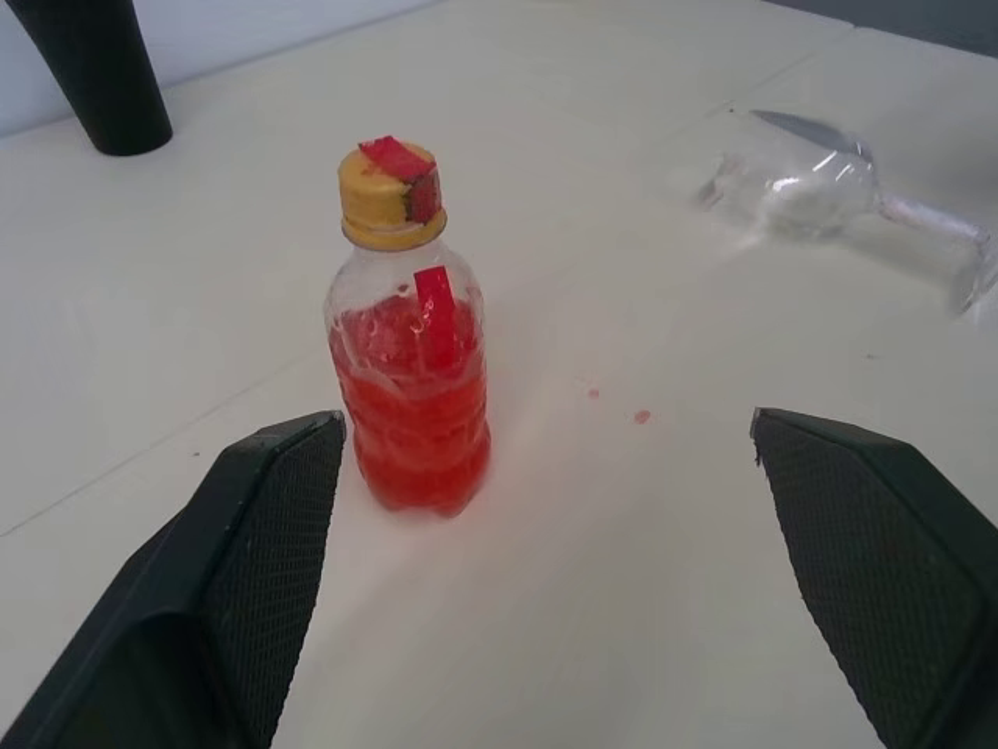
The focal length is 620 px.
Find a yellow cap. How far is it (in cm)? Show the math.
Location: (382, 211)
Edges: (342, 205), (439, 191)
Apparent span = sqrt((439 - 342)^2 + (205 - 191)^2) = 98 px
Real span ≈ 2.9 cm
Distance from the camera = focal length * real span / apparent span = 620 * 2.9 / 98 = 18.3 cm
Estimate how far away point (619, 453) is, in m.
0.292
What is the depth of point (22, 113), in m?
0.503
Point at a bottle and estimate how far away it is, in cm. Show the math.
Location: (403, 303)
Edges: (328, 331), (483, 323)
Apparent span = sqrt((483 - 328)^2 + (331 - 323)^2) = 155 px
Real span ≈ 5.4 cm
Distance from the camera = focal length * real span / apparent span = 620 * 5.4 / 155 = 21.6 cm
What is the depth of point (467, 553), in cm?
25.9
